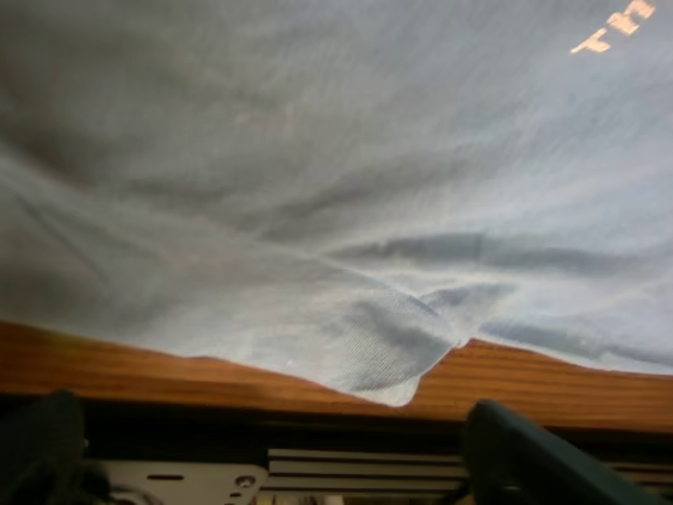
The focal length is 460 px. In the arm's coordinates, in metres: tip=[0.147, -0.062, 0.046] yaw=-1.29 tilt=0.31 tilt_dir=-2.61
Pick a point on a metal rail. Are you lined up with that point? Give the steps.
Metal rail: pixel (359, 470)
Where the gripper would land: (260, 228)
Offset right in the image ≈ 0.049 m
Offset up in the image ≈ -0.156 m
Image right, in the arm's axes = (cos(yaw), sin(yaw)) = (cos(-1.29), sin(-1.29)) = (0.277, -0.961)
Image up, in the arm's axes = (-sin(yaw), cos(yaw)) = (0.961, 0.277)
Move = offset right · image right + offset up · image up = 0.049 · (0.277, -0.961) + (-0.156) · (0.961, 0.277) = (-0.136, -0.090) m
Goal = tip + move = (0.147, -0.062) + (-0.136, -0.090) = (0.011, -0.152) m
Length of the move = √((-0.136)² + (-0.090)²) = 0.163 m
Lined up (within 0.02 m)? 0.163 ≥ 0.02, so no
